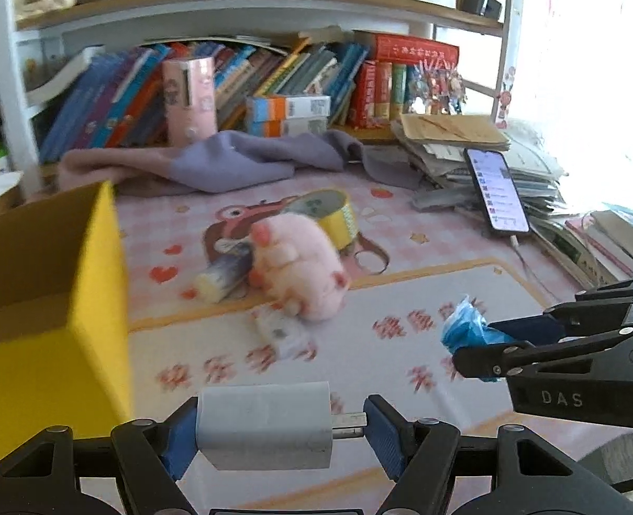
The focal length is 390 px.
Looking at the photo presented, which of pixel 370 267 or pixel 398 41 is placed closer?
pixel 370 267

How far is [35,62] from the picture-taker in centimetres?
56.6

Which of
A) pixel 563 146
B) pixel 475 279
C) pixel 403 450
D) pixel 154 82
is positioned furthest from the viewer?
pixel 563 146

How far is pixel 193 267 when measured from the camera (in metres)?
0.419

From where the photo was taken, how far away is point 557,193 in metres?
0.640

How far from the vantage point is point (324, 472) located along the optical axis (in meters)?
0.236

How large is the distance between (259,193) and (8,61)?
1.586ft

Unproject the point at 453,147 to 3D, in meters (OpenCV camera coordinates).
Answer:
(0.222, -0.182, 0.592)

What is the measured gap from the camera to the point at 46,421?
0.643 ft

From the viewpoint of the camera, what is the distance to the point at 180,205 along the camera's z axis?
543mm

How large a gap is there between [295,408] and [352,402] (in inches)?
6.91

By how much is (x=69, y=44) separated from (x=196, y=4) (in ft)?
1.095

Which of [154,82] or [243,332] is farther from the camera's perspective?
[154,82]

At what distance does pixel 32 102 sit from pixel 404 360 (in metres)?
0.687

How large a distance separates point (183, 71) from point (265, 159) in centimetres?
19.9

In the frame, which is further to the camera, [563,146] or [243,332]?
[563,146]

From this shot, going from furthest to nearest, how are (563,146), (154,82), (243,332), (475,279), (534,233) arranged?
(563,146)
(154,82)
(534,233)
(475,279)
(243,332)

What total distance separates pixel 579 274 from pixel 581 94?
3.792 feet

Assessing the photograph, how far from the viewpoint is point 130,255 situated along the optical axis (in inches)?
17.08

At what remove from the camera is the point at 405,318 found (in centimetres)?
37.3

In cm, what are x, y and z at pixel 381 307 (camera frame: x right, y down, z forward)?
(6.6, 4.9, 38.5)

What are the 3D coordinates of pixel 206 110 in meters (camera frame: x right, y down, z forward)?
(-0.178, -0.250, 0.606)

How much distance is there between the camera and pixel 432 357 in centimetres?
33.2
